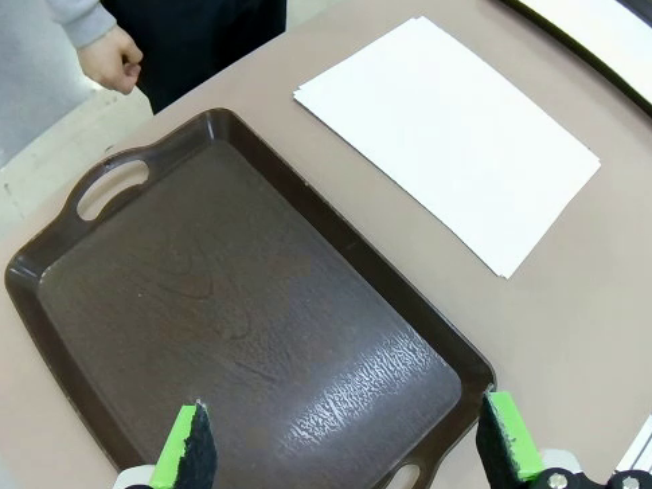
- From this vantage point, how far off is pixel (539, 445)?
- approx. 0.382 metres
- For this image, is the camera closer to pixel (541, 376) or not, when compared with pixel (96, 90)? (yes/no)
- yes
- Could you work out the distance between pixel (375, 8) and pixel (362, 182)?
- approx. 0.277 metres
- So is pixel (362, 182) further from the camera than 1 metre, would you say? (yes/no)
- no
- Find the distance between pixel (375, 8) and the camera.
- approx. 0.593 metres
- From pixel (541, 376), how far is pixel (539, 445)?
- approx. 0.064 metres
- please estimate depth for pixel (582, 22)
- approx. 0.611 metres
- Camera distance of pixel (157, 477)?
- approx. 0.099 metres
